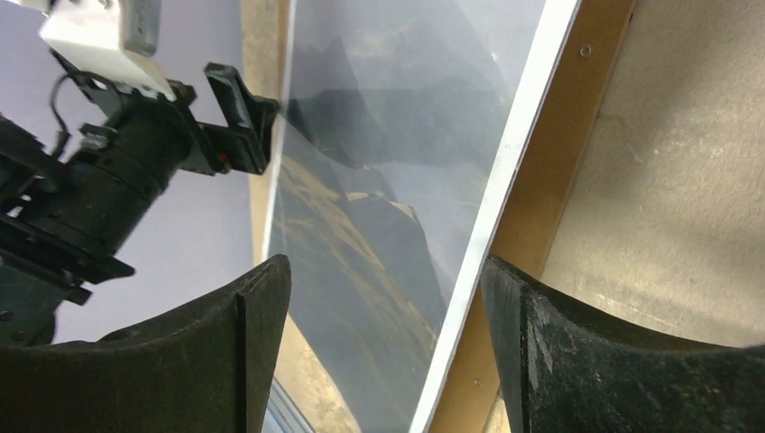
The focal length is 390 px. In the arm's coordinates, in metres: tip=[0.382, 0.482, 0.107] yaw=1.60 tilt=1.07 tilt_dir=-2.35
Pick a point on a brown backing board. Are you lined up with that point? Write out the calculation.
Brown backing board: pixel (535, 205)
Going straight down, the gripper lands at: (516, 231)
Offset right in the image ~ 0.009 m
Offset up in the image ~ 0.015 m
Image right, in the arm's axes = (cos(yaw), sin(yaw)) = (cos(1.60), sin(1.60)) = (-0.029, 1.000)
Image up, in the arm's axes = (-sin(yaw), cos(yaw)) = (-1.000, -0.029)
Move = offset right * image right + offset up * image up = 0.009 * (-0.029, 1.000) + 0.015 * (-1.000, -0.029) = (-0.015, 0.009) m
Goal = tip + move = (0.382, 0.482) + (-0.015, 0.009) = (0.367, 0.491) m
Length of the move = sqrt((-0.015)**2 + 0.009**2) = 0.017 m
Lined up (within 0.02 m)? 0.017 < 0.02, so yes
